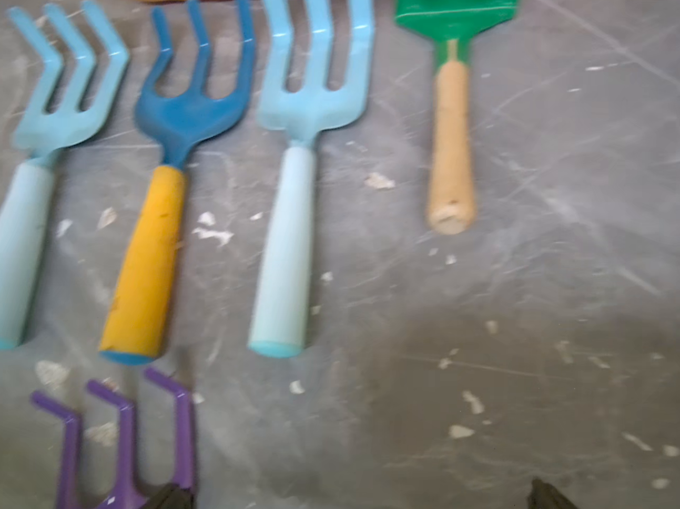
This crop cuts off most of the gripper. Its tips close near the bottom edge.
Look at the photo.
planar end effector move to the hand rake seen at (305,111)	1.0 inches left / 3.5 inches up
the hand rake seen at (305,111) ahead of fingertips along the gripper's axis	6.9 inches
